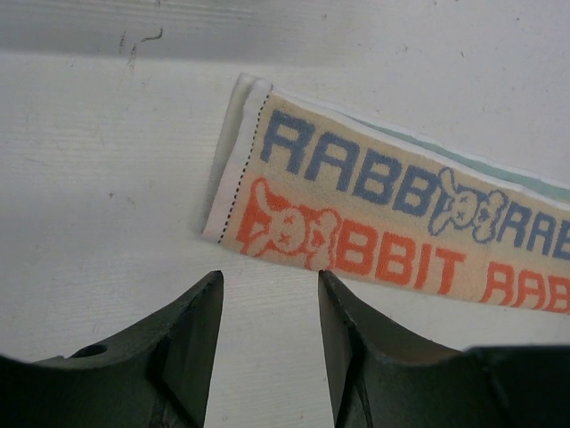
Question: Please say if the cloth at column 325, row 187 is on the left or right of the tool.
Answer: right

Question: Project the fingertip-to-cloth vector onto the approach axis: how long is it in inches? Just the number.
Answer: 4.8

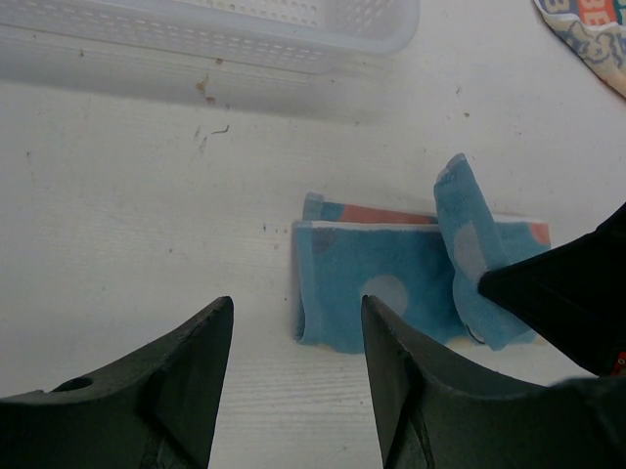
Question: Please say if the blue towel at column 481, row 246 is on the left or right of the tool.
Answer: right

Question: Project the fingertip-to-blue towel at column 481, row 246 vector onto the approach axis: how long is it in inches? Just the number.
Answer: 2.9

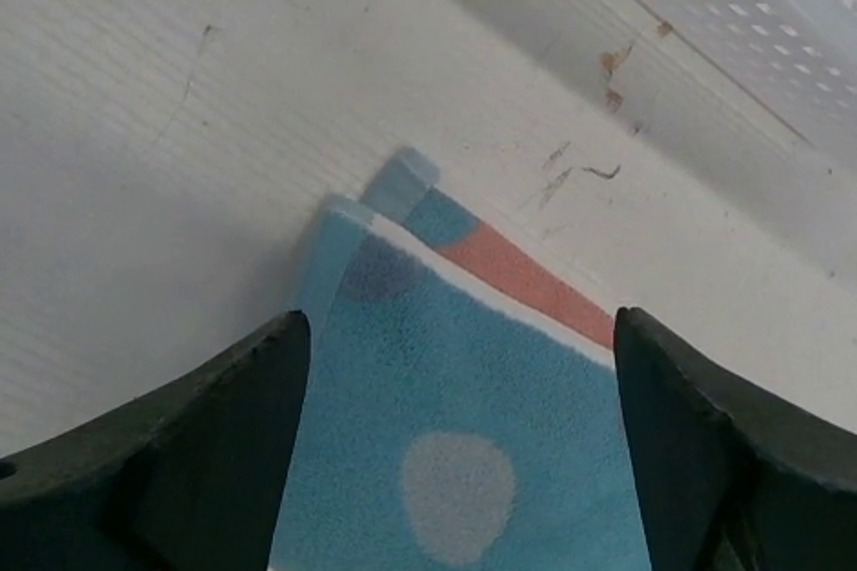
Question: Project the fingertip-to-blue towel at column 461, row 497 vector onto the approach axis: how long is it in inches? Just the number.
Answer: 0.3

